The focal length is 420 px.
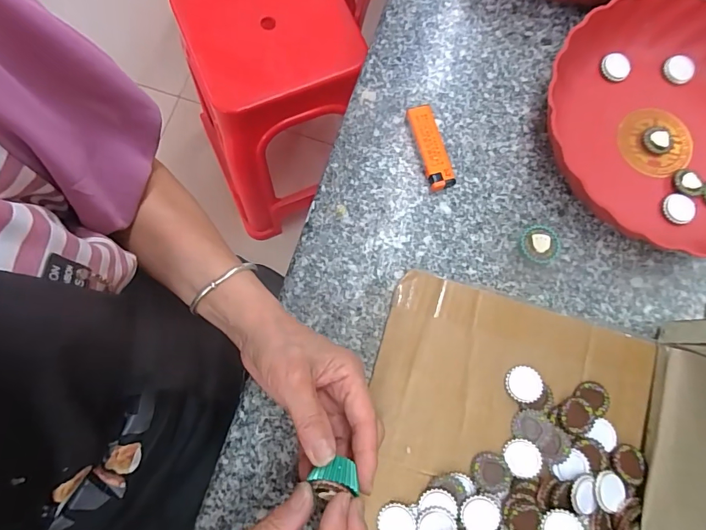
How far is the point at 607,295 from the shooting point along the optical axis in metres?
0.37

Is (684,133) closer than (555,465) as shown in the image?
No

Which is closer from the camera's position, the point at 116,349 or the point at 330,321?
the point at 116,349

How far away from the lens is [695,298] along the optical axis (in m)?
0.38

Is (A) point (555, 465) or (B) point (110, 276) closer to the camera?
(B) point (110, 276)

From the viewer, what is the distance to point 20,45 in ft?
0.67

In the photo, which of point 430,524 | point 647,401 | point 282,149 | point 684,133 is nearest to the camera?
point 430,524

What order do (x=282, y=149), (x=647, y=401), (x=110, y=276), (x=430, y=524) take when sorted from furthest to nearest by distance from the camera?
(x=282, y=149) > (x=647, y=401) > (x=430, y=524) > (x=110, y=276)

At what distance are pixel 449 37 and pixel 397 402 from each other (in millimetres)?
350

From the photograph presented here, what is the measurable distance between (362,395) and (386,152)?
0.728 ft

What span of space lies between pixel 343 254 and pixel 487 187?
5.79 inches

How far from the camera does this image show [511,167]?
0.39 metres

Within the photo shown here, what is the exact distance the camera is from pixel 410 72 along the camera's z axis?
411 millimetres

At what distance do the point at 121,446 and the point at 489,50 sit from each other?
0.48 meters

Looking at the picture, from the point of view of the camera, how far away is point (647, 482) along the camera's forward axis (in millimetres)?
320

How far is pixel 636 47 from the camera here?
411 millimetres

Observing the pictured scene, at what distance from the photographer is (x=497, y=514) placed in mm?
306

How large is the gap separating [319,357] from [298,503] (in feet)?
0.29

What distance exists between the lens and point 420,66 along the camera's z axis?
1.354 ft

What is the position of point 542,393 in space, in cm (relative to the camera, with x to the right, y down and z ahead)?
(15.2, 10.3, 33.8)

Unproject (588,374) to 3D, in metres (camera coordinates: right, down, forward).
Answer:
(0.193, 0.089, 0.346)

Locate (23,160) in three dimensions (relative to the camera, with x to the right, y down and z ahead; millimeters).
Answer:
(-159, -50, 204)

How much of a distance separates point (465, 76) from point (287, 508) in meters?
0.40
